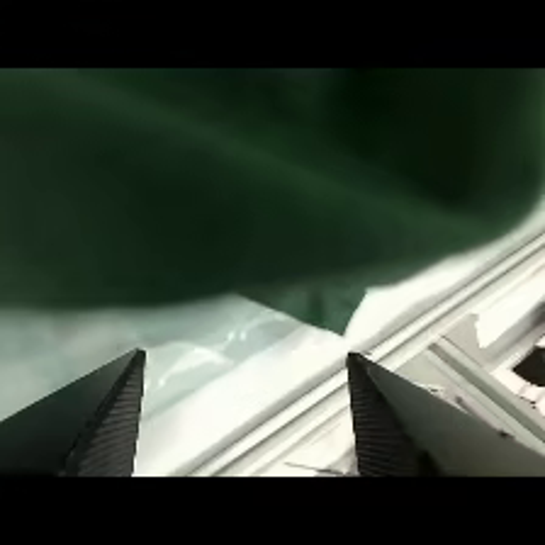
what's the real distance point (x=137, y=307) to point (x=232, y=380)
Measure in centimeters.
8 cm
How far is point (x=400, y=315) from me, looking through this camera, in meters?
0.32 m
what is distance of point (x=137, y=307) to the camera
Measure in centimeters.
18 cm
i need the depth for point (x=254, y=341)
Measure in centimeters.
24 cm
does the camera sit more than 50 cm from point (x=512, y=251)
no
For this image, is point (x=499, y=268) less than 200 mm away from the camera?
no
